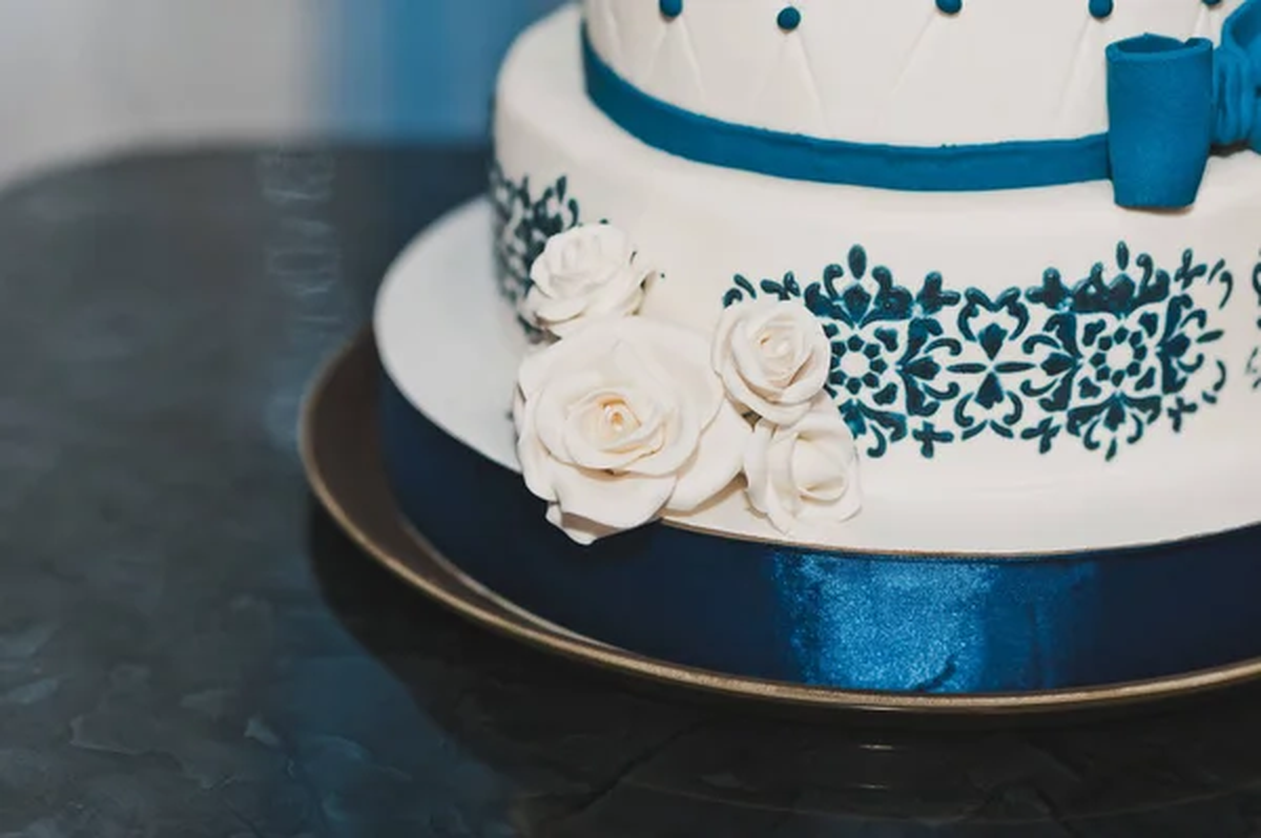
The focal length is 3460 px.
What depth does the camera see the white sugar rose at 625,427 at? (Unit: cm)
I'd estimate 82.1 centimetres.
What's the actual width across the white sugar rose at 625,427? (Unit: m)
Something like 0.053 metres.
